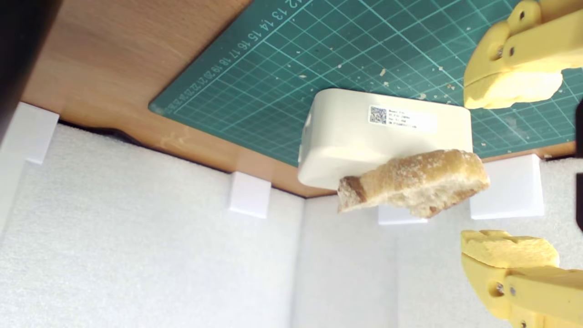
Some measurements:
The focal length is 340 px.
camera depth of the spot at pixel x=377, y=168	298 mm
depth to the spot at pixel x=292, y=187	638 mm
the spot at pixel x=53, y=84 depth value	379 mm
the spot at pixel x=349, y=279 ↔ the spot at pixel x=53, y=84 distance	485 mm
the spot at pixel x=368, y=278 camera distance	514 mm
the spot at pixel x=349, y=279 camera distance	543 mm
